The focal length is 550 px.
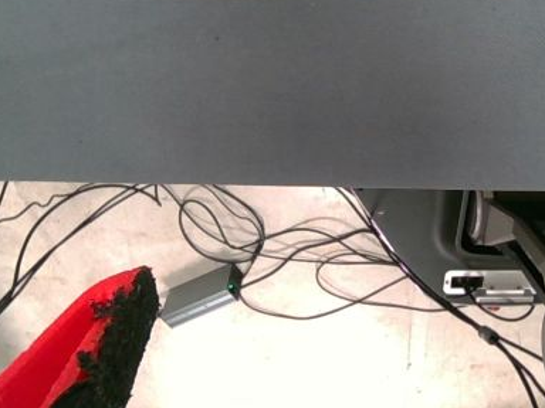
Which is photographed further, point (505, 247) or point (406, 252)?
point (406, 252)

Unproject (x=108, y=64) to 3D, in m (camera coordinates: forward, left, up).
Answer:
(0.207, 0.059, 0.051)

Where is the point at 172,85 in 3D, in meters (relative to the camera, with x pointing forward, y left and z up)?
(0.210, 0.037, 0.044)

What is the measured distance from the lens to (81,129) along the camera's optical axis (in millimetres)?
225

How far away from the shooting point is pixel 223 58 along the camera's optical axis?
0.660ft

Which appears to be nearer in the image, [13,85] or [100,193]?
[13,85]

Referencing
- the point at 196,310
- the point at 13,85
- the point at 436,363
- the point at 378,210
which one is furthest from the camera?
the point at 436,363

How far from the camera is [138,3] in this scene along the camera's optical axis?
193mm

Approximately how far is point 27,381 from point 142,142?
0.529 ft

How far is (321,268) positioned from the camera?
1423 mm

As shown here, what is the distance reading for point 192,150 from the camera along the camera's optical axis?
227mm

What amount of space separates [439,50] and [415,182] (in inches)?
2.26

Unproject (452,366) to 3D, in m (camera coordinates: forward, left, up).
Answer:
(1.595, -0.526, -0.476)

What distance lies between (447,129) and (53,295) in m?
1.543

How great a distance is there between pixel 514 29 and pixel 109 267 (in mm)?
1422

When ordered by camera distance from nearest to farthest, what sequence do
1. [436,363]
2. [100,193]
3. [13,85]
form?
[13,85] → [100,193] → [436,363]

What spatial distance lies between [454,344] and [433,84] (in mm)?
1490

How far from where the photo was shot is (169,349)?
1.661 metres

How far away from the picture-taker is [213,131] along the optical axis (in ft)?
0.722

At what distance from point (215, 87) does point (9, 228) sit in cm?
137.5

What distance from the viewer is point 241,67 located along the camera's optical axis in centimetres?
20.3

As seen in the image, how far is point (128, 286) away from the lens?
0.090 m
